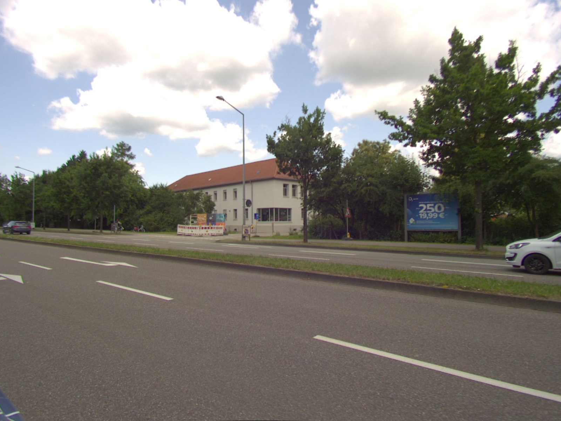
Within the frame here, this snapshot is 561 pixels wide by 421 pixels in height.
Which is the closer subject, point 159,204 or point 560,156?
point 560,156

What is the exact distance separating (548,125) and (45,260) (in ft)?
67.4

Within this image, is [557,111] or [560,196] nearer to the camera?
[557,111]

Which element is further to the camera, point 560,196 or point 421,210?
point 421,210

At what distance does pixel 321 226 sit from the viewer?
116ft

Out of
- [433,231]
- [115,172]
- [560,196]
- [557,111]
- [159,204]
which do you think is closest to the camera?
[557,111]

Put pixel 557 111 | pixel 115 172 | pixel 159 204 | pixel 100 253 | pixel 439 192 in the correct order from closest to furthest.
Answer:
pixel 100 253, pixel 557 111, pixel 439 192, pixel 115 172, pixel 159 204

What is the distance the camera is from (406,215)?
27.4m

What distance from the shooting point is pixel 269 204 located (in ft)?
178

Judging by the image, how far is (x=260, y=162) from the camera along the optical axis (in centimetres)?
6527

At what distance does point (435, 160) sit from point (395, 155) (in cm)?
1467

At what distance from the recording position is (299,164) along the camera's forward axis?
2275 cm

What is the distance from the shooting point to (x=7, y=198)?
5903 centimetres

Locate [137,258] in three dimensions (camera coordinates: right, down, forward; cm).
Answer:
(-498, 163, 1198)

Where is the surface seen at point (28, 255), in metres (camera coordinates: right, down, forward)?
(-9.97, 1.75, 13.35)

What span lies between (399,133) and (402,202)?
38.9 feet

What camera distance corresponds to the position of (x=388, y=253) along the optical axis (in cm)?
1733

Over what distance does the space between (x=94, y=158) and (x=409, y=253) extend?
1505 inches

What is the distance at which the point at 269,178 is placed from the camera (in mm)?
53761

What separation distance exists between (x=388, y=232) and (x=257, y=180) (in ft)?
99.4

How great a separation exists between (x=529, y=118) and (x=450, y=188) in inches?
341

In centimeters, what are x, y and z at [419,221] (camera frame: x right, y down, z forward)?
(1031, 78, 2672)

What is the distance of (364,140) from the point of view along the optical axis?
1277 inches
